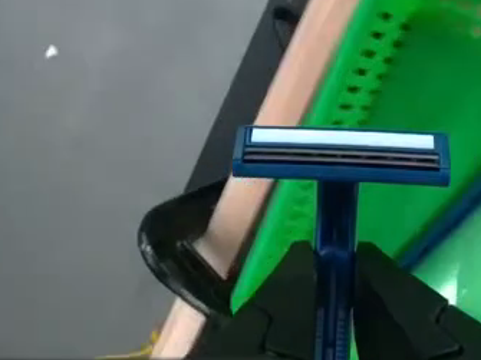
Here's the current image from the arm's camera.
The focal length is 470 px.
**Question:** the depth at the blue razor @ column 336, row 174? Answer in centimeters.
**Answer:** 8.3 cm

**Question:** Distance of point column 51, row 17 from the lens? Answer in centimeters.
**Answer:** 142.6 cm

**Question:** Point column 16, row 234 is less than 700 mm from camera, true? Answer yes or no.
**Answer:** no

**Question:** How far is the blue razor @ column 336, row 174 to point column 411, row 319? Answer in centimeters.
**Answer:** 2.8 cm

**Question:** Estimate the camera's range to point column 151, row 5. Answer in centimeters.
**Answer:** 124.9 cm

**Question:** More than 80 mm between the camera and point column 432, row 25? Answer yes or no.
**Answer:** yes

